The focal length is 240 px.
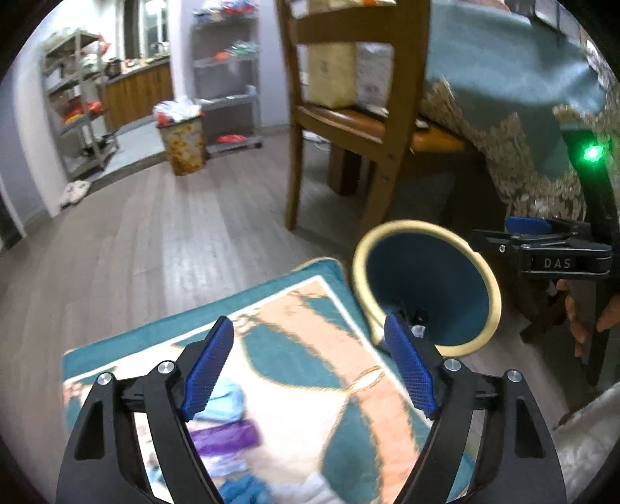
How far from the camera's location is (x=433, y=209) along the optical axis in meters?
0.925

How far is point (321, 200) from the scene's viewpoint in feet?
2.980

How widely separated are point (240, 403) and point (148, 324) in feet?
0.609

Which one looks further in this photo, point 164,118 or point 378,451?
point 164,118

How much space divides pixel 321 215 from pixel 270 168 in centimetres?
43.6

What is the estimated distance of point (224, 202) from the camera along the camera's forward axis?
88.4 cm

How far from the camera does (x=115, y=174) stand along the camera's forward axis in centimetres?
115.2

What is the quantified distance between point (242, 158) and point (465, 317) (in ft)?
4.003

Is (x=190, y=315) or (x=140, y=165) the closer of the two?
(x=190, y=315)

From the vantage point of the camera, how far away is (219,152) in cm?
123.1

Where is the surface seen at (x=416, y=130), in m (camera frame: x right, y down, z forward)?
(0.187, -0.222, 0.349)

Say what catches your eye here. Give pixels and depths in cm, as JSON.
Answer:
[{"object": "patterned teal rug", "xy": [295, 310], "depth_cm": 31.9}]

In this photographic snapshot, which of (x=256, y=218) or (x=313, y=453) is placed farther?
(x=256, y=218)

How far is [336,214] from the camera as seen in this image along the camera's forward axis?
85.2cm

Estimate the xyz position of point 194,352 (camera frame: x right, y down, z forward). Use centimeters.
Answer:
(-4.6, 3.8, 8.1)

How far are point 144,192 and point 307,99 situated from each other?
3.191 ft

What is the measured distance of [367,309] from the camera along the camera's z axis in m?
0.294

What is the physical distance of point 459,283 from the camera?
404 millimetres
